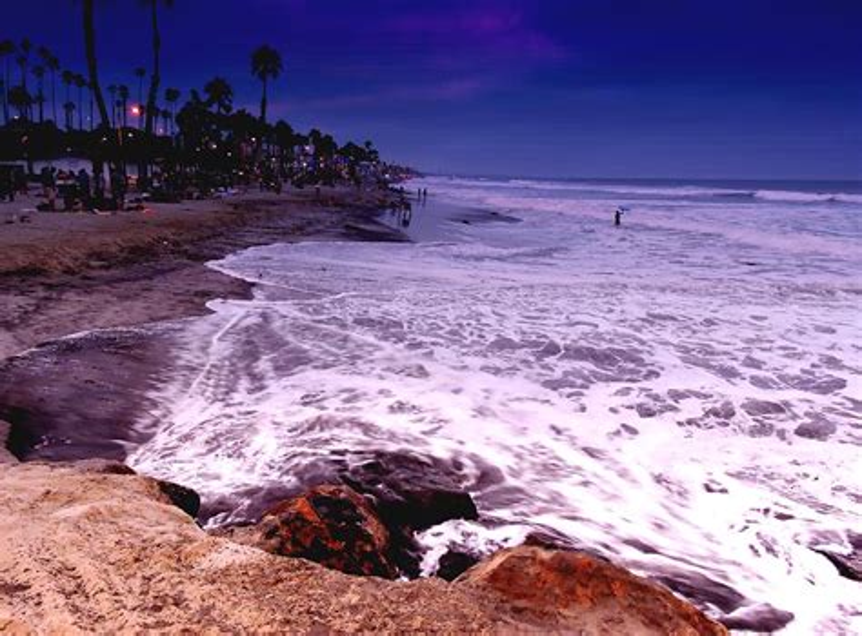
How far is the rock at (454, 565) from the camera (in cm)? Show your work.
Edges: (437, 576), (469, 553)
True size ≈ 28.6 cm
Apparent size = √((469 - 437)² + (576 - 553)²) = 39 px
Focal length ≈ 630 px
Distance from the camera = focal length × true size / apparent size = 630 × 28.6 / 39 = 462.0 cm
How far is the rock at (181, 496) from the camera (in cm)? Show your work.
Edges: (156, 480), (200, 511)
True size ≈ 38.1 cm
Apparent size = √((200 - 156)² + (511 - 480)²) = 54 px
Distance from the camera = focal length × true size / apparent size = 630 × 38.1 / 54 = 444.5 cm
